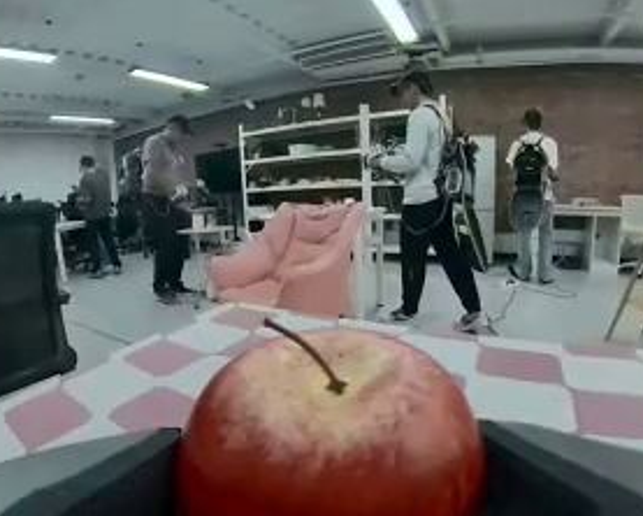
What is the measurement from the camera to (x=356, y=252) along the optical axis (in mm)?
2397

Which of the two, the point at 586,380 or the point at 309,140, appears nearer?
the point at 586,380

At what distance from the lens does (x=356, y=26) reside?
3826mm

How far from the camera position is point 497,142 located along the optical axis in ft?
13.97

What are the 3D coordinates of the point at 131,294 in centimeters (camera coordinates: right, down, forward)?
(-201.5, 37.2, 346.3)

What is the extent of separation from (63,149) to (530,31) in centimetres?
719.4

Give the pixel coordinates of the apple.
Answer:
[328, 470]

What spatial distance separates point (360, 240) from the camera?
2.37 m

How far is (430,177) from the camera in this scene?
82.94 inches

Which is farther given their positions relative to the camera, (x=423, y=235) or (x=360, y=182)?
(x=360, y=182)

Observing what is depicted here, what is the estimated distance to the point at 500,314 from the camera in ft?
8.31

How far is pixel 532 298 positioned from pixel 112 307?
12.729 ft

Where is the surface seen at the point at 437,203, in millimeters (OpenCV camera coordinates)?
(726, -347, 2116)

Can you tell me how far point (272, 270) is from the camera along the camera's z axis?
2149 millimetres

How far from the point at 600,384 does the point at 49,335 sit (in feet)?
5.04

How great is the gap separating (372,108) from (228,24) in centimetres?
228.6

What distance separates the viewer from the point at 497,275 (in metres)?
3.62

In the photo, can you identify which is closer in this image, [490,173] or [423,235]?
[423,235]
